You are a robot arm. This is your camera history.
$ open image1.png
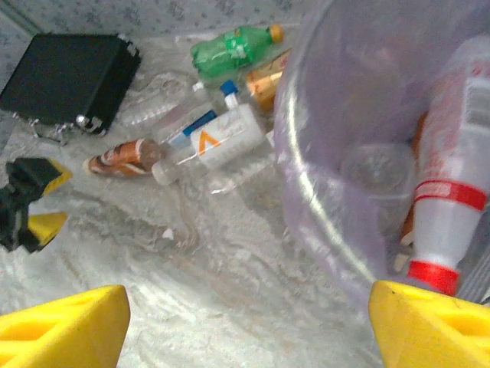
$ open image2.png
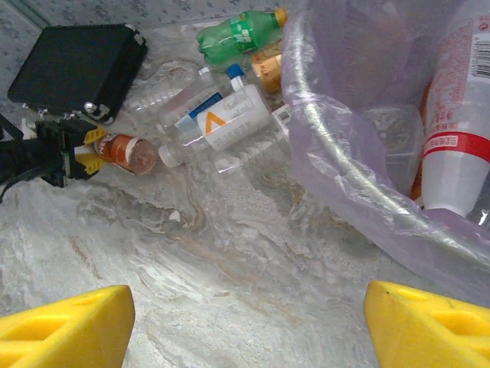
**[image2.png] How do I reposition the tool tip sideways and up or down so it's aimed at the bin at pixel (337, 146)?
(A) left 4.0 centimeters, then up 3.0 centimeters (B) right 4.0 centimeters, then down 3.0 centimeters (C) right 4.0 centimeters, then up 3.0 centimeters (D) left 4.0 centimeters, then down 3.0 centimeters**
C

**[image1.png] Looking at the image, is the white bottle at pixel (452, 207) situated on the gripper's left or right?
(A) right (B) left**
A

